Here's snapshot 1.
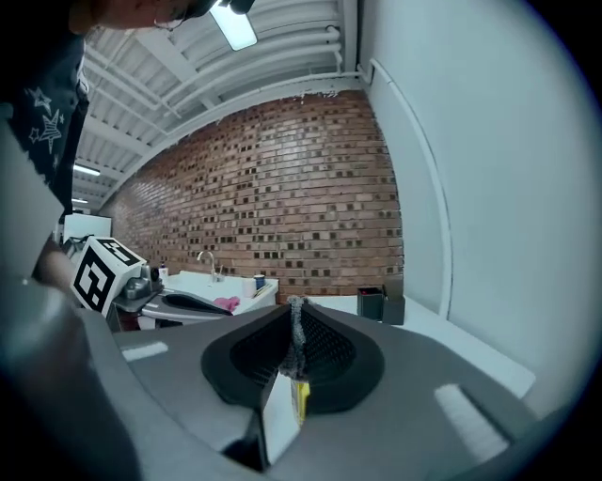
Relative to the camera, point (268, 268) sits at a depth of 92.9 cm.
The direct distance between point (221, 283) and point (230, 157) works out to 101.7 cm.
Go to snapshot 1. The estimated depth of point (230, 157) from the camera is 103.4 cm.
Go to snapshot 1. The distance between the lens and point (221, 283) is 93.7 cm.
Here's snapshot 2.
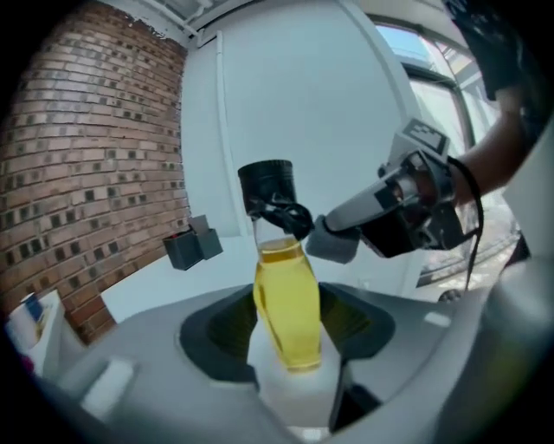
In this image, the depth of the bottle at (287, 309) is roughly 8.2 cm.
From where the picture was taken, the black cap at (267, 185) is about 7.7 cm away.
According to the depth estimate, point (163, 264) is 40.9 cm from the camera.
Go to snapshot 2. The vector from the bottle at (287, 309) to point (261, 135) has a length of 66.4 cm.
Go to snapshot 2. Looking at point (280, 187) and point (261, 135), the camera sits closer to point (280, 187).
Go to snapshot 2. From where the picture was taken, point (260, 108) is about 51.6 cm away.
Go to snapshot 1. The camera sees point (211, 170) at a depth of 106.9 cm.
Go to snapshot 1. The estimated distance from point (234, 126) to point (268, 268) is 131.0 cm.
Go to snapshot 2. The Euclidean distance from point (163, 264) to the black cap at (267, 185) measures 61.6 cm.
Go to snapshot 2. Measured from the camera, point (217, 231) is 71.6 cm away.
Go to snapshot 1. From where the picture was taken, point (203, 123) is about 114.4 cm away.
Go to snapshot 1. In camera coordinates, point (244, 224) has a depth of 97.6 cm.
